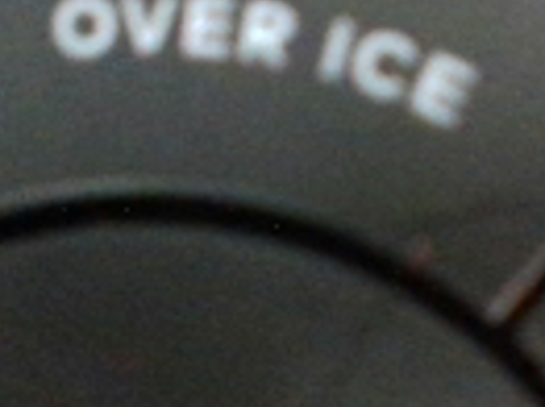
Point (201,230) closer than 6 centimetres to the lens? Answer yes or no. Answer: Yes.
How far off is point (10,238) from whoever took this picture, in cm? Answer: Approximately 4.8 centimetres.
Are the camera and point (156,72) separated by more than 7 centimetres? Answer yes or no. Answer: No.
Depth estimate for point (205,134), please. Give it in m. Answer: Somewhere near 0.046 metres.
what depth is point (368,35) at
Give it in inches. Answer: Close to 1.8 inches.
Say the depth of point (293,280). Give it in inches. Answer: The camera is 1.8 inches from point (293,280).
